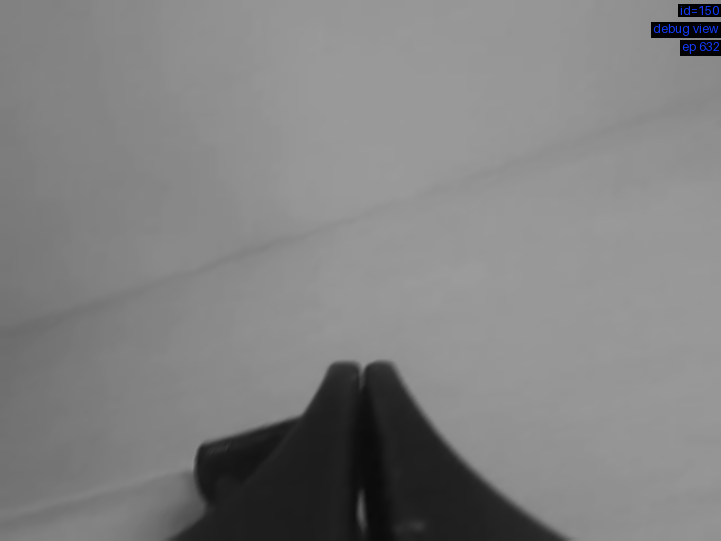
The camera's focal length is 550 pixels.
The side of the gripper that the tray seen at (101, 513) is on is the left.
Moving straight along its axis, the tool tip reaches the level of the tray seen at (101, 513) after 8 inches.
